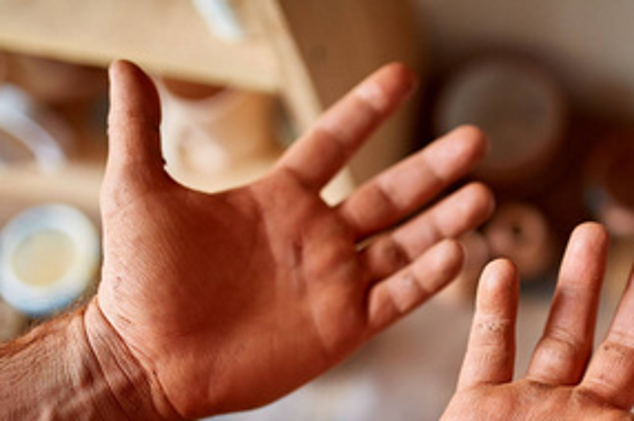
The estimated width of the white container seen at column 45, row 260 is 79mm.
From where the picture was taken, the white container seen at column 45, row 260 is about 704mm away.
